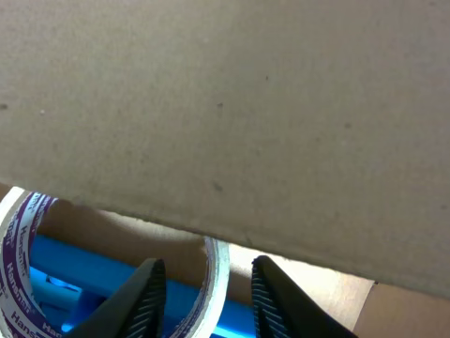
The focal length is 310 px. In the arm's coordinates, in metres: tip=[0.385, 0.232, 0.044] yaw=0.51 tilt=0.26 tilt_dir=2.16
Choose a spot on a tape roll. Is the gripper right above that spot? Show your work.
Tape roll: at (12, 314)
Where the gripper would land: (206, 258)
Error right in the picture: about -0.065 m
Error up in the picture: about -0.015 m
Picture right, in the arm's axes = (cos(yaw), sin(yaw)) = (cos(0.51), sin(0.51)) = (0.873, 0.488)
Picture up, in the arm's axes = (-sin(yaw), cos(yaw)) = (-0.488, 0.873)
Move = error right * picture right + error up * picture up = -0.065 * (0.873, 0.488) + (-0.015) * (-0.488, 0.873) = (-0.049, -0.045) m
Goal = tip + move = (0.385, 0.232) + (-0.049, -0.045) = (0.336, 0.187) m
Distance to move = sqrt((-0.049)^2 + (-0.045)^2) = 0.067 m
Lined up (within 0.02 m)? 0.067 >= 0.02, so no
